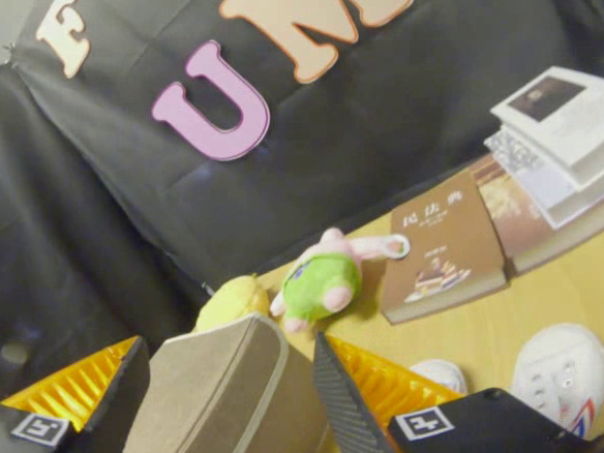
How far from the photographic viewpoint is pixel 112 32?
30.16 inches

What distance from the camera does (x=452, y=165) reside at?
0.75 metres

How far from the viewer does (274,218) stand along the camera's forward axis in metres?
0.97

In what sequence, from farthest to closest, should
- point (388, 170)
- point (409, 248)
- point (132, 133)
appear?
point (132, 133), point (388, 170), point (409, 248)

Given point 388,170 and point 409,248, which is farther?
point 388,170

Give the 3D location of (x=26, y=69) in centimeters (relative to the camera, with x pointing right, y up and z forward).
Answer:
(-109.3, 74.5, 89.9)

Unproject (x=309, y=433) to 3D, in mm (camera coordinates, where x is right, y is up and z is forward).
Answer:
(21, -251, 297)

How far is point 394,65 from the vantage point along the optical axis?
0.65 m

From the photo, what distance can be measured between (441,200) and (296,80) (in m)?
0.46

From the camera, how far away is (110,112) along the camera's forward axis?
93.1 centimetres

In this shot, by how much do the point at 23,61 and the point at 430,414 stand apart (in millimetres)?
1666

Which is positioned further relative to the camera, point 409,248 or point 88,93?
point 88,93

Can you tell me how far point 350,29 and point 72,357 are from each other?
1.14 metres

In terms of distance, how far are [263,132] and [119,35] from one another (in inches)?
23.30

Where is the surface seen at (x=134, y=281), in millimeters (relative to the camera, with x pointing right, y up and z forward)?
(-507, -204, 944)

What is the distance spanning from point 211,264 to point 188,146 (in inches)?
17.78

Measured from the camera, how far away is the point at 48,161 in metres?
0.89

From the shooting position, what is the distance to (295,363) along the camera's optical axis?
1.102 ft

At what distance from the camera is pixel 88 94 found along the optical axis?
0.91m

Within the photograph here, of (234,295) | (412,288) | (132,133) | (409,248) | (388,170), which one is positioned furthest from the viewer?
(132,133)

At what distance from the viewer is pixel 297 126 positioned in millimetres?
808
